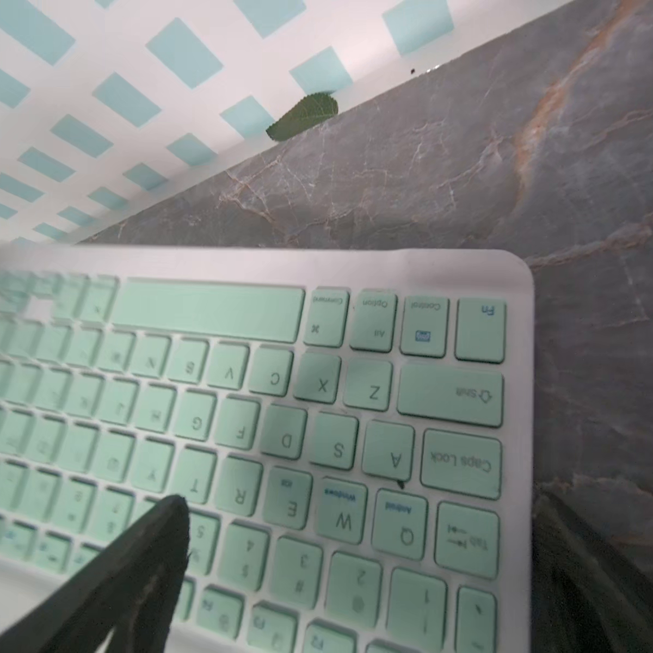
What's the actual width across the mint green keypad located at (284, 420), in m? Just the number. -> 0.015
